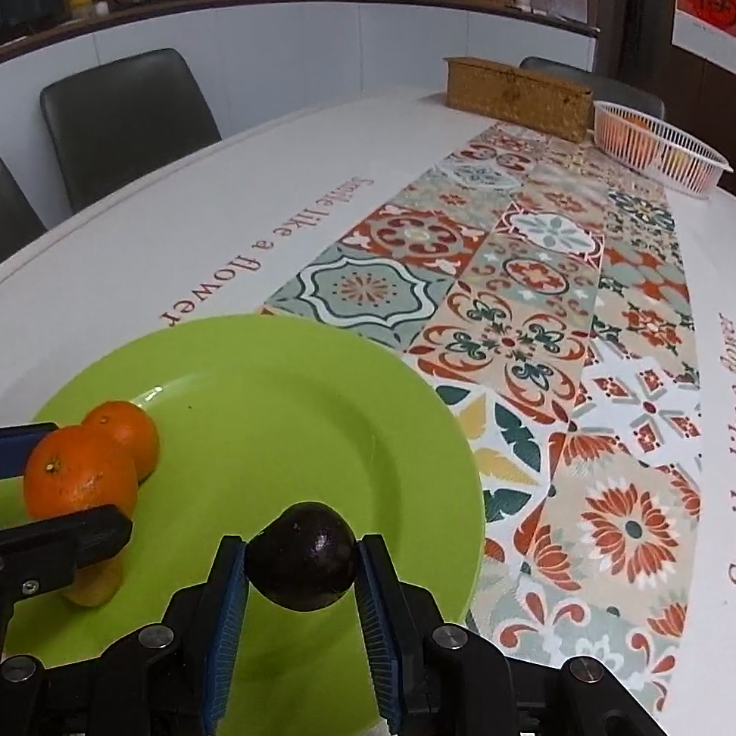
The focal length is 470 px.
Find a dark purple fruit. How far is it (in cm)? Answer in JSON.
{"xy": [300, 562], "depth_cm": 10.8}
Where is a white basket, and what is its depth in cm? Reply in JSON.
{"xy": [650, 145], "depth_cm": 44.9}
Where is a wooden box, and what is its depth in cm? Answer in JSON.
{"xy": [549, 104], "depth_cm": 54.7}
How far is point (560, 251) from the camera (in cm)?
33.1
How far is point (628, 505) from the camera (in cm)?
18.6
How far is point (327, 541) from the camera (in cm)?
11.1
